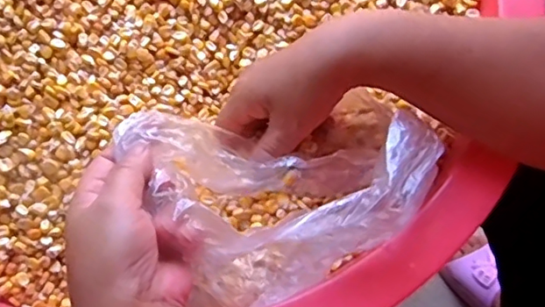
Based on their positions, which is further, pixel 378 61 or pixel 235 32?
pixel 235 32

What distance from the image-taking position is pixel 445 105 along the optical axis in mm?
374

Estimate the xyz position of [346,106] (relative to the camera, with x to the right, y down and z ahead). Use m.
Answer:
(0.057, -0.036, 0.444)

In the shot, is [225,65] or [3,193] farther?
[225,65]

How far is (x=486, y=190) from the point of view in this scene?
15.00 inches

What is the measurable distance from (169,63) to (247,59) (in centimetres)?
6.8

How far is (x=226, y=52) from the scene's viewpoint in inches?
19.04

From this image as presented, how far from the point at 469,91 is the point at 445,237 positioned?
3.68 inches

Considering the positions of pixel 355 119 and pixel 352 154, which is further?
pixel 355 119

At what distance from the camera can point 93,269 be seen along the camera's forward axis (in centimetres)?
28.8

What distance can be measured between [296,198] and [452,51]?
0.140 meters

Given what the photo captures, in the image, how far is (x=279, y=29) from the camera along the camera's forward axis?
19.15 inches

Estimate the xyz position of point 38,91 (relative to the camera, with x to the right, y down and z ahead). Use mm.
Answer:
(-172, -45, 408)

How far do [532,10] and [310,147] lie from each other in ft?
0.689

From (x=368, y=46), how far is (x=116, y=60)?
0.659 ft

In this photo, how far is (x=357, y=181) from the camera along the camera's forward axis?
1.299 feet

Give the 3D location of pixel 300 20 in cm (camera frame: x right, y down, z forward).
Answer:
(2.4, -11.1, 48.2)

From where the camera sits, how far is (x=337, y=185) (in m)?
0.412

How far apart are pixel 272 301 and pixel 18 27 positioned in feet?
0.892

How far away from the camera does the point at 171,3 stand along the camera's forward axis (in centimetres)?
47.0

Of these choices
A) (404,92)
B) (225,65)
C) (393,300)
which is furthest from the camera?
(225,65)

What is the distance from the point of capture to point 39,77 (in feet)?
1.347

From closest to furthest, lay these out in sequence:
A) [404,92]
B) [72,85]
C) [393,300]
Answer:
[393,300] → [404,92] → [72,85]
